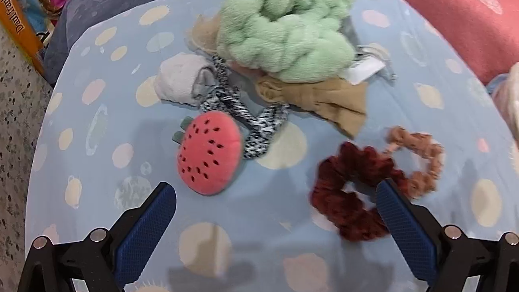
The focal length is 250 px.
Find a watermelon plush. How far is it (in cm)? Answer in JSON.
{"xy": [209, 154], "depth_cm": 19.5}
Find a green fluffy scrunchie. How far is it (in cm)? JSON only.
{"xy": [280, 20], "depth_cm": 18.1}
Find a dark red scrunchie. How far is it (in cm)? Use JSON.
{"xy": [369, 166], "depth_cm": 18.0}
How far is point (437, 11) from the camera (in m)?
0.398
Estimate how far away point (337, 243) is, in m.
0.177
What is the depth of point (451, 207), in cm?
17.9
